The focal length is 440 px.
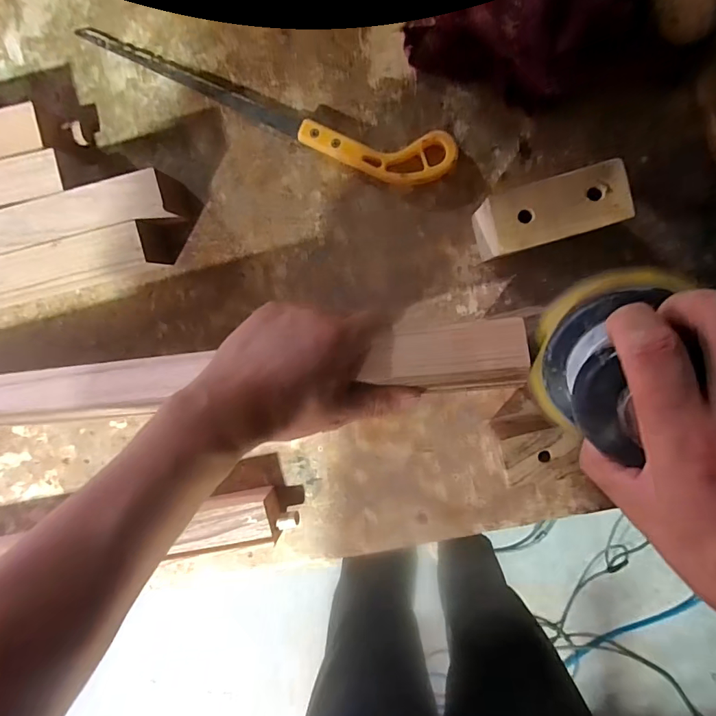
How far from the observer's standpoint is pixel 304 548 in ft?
1.421

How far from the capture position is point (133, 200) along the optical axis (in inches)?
14.19

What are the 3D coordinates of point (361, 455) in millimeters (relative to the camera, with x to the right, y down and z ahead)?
(4, 92, 417)

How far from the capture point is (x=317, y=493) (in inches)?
16.75

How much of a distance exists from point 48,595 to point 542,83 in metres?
0.441

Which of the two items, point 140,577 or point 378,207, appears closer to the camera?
point 140,577

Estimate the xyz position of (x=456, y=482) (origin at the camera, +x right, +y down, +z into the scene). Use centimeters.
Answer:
(9.0, 11.4, 40.7)

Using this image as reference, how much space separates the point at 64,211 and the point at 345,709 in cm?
59.1

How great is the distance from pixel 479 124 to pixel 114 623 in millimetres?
431

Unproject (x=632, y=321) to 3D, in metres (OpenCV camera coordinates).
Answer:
(0.127, -0.017, 0.206)

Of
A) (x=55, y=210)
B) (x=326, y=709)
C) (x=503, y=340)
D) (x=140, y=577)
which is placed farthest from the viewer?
(x=326, y=709)

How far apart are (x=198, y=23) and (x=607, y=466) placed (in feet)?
1.521

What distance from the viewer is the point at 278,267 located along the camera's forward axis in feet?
1.317

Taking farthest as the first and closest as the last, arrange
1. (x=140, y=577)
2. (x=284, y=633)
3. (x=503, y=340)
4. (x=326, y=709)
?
(x=284, y=633) → (x=326, y=709) → (x=503, y=340) → (x=140, y=577)

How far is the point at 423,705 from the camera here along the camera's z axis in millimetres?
496

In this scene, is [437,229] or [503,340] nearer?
[503,340]

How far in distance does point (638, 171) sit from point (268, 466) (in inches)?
16.17

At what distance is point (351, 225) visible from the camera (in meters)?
0.393

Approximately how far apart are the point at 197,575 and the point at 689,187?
56.88 inches

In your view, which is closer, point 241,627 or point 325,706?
point 325,706

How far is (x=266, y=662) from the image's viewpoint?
4.373 feet

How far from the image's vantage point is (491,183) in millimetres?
374

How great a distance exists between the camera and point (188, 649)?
1379 millimetres
